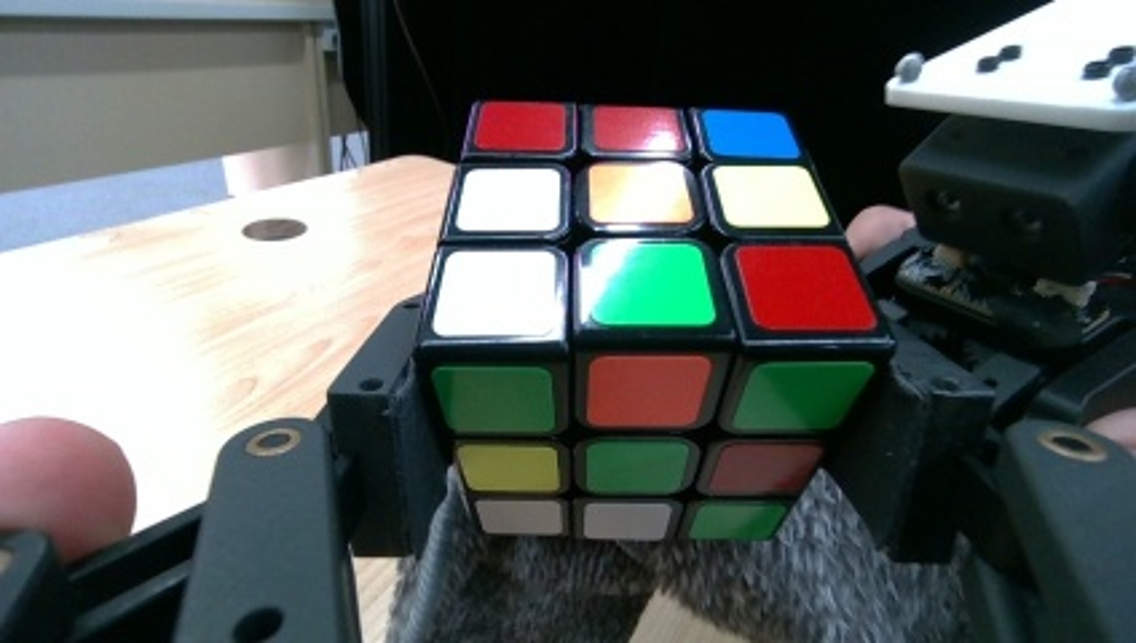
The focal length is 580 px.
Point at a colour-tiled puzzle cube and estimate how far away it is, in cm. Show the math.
Location: (652, 352)
Edges: (425, 314), (889, 333)
Size in the image = √((889 - 425)² + (333 - 314)²) = 464 px
True size ≈ 6.0 cm
Depth = focal length × true size / size in the image = 580 × 6.0 / 464 = 7.5 cm
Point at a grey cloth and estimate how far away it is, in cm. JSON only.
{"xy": [807, 585], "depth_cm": 12.6}
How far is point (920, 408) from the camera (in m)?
0.069
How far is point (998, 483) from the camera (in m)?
0.065
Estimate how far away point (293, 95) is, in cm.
165.1
